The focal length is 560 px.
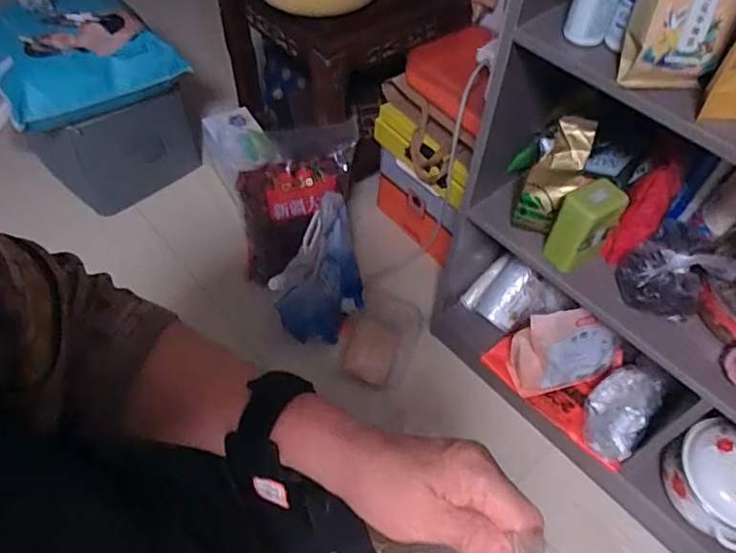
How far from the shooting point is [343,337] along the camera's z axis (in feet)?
4.076

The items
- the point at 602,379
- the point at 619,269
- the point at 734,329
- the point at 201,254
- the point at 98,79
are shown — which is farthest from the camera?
the point at 201,254

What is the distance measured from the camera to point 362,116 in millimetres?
1399

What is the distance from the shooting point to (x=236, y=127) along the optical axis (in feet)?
4.729

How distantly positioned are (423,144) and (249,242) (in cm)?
44.1

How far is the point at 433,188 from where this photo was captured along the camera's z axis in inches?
50.16

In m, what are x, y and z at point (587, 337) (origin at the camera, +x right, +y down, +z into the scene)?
(0.384, 0.106, 0.987)

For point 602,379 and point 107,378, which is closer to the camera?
point 107,378

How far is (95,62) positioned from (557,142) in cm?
100.3

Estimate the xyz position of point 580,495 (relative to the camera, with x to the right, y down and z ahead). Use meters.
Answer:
(0.429, 0.441, 1.138)

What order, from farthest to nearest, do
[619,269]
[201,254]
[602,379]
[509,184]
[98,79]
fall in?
[201,254] > [98,79] > [602,379] > [509,184] > [619,269]

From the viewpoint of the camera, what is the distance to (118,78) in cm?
123.9

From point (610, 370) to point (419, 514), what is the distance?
930 mm

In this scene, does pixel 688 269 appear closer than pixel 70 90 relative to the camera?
Yes

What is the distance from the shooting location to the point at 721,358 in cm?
78.2

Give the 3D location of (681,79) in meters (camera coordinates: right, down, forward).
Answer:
(0.352, -0.220, 0.632)

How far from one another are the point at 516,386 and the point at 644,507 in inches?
12.05

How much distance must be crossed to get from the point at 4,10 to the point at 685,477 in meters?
1.698

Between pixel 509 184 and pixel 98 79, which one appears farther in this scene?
pixel 98 79

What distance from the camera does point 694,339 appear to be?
0.809 metres

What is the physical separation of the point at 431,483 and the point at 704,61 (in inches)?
22.52

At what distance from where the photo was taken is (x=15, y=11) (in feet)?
4.213

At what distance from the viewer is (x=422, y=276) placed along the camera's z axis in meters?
1.432
